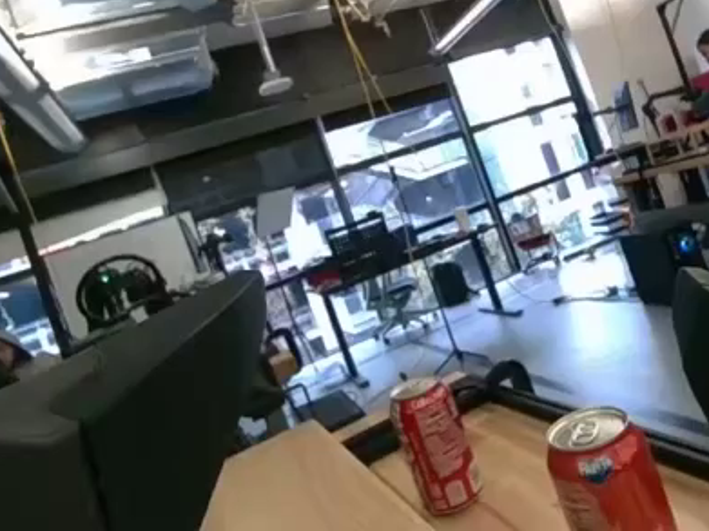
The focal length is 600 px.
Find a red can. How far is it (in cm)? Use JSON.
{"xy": [601, 466], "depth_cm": 35.6}
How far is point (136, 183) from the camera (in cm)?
447.6
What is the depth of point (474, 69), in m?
5.106
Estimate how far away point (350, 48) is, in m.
4.992
